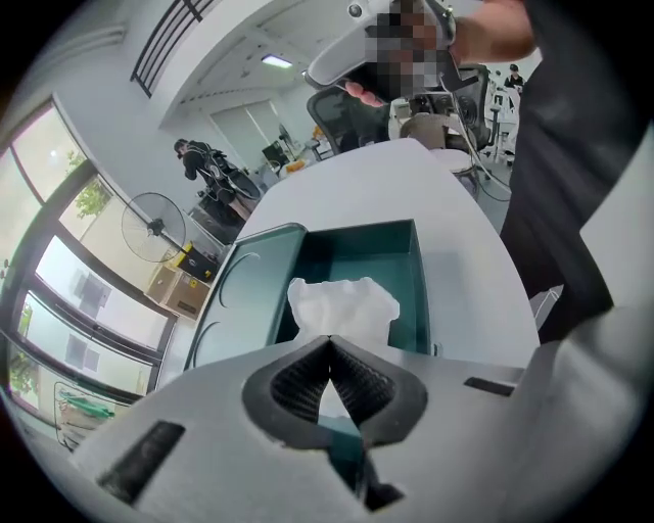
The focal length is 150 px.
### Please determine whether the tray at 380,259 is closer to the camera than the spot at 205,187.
yes

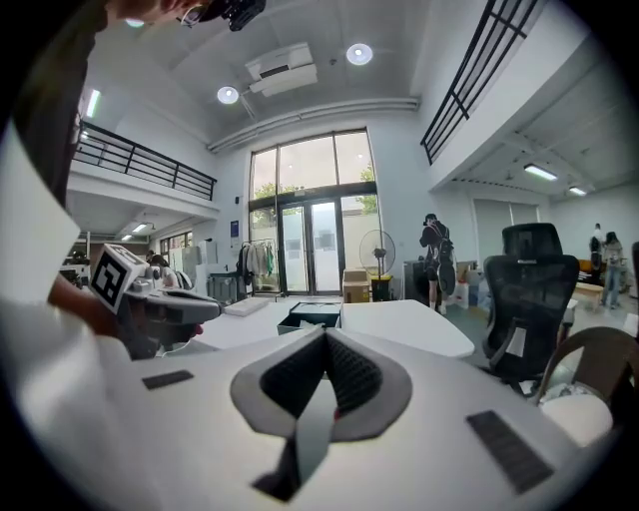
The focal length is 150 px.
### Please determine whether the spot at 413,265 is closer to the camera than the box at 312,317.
no

